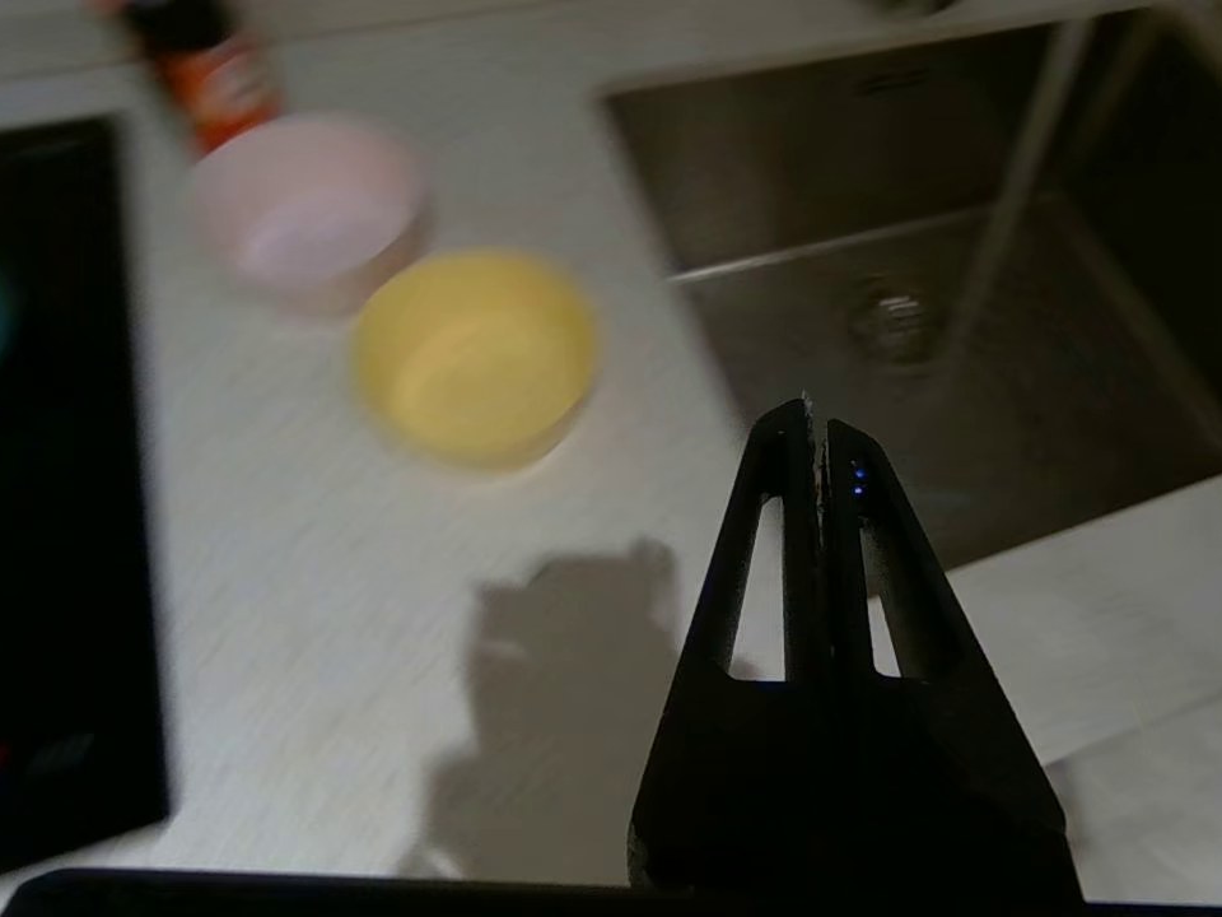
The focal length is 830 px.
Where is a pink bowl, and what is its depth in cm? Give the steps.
Pixel: (309, 186)
Endpoints: (236, 271), (394, 137)
Size in pixels = √((394 - 236)² + (271 - 137)²) = 207 px
True size ≈ 12.4 cm
Distance = focal length × true size / size in pixels = 830 × 12.4 / 207 = 49.7 cm
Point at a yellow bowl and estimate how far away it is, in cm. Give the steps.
Pixel: (474, 341)
Endpoints: (370, 301), (580, 400)
Size in pixels = √((580 - 370)² + (400 - 301)²) = 232 px
True size ≈ 13.0 cm
Distance = focal length × true size / size in pixels = 830 × 13.0 / 232 = 46.5 cm
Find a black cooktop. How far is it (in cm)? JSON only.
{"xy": [38, 746], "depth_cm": 34.4}
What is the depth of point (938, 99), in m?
0.685
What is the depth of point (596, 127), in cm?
56.5
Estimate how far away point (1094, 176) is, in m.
0.797
